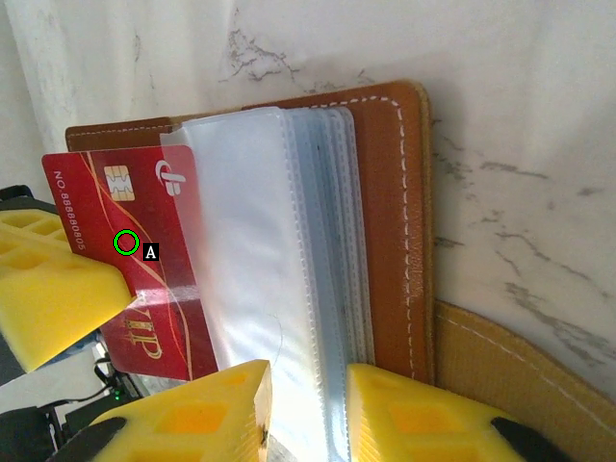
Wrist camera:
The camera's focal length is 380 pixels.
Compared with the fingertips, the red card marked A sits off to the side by 6.0 cm to the left.
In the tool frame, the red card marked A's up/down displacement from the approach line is 1.8 cm up.
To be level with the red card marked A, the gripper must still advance 4.1 cm.
